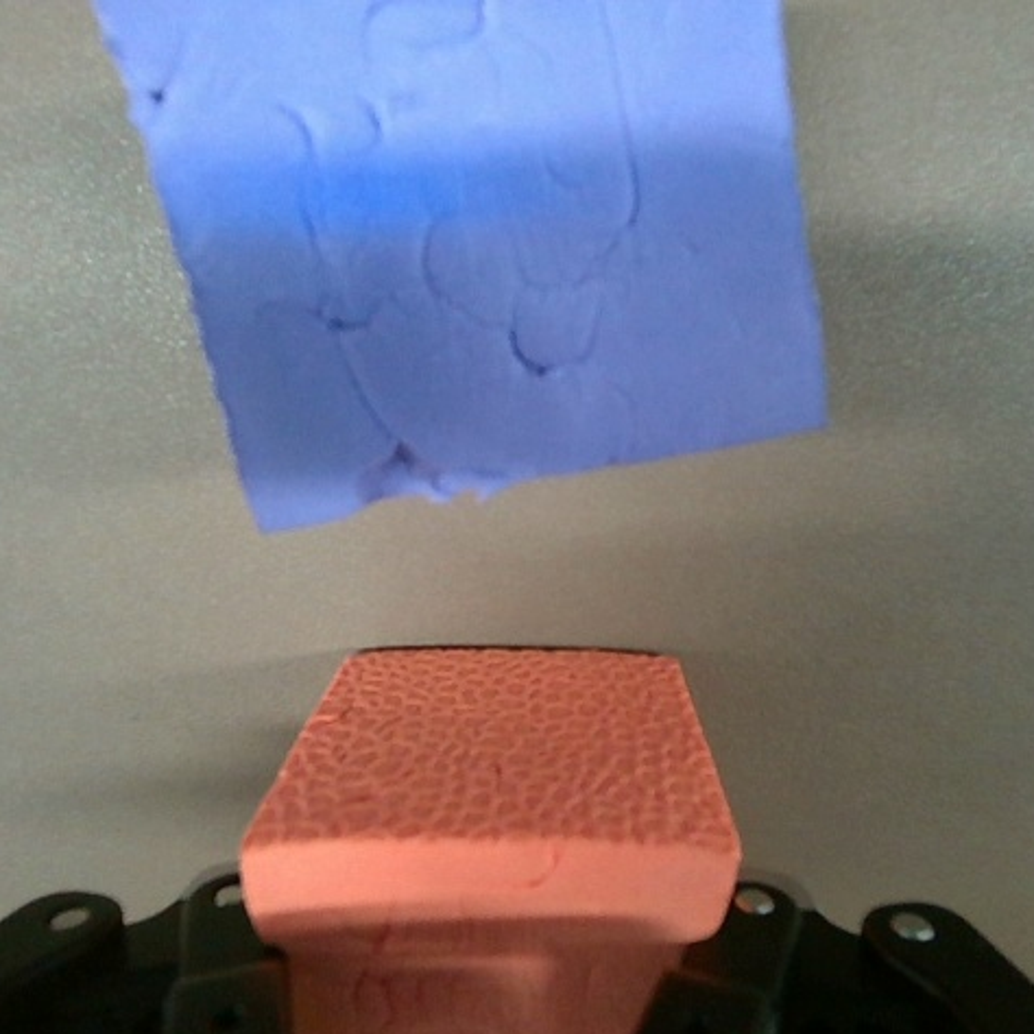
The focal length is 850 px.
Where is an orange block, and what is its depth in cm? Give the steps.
Pixel: (491, 840)
Endpoints: (243, 847), (738, 847)
Span in pixels = 738 - 243 = 495 px
Real span ≈ 5.6 cm
Distance from the camera = focal length · real span / span in pixels = 850 · 5.6 / 495 = 9.6 cm
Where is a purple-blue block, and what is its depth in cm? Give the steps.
Pixel: (491, 245)
Endpoints: (184, 265), (794, 190)
Span in pixels = √((794 - 184)² + (265 - 190)²) = 615 px
Real span ≈ 5.9 cm
Distance from the camera = focal length · real span / span in pixels = 850 · 5.9 / 615 = 8.2 cm
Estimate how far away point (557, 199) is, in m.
0.081
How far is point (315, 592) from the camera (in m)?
0.153
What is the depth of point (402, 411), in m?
0.085
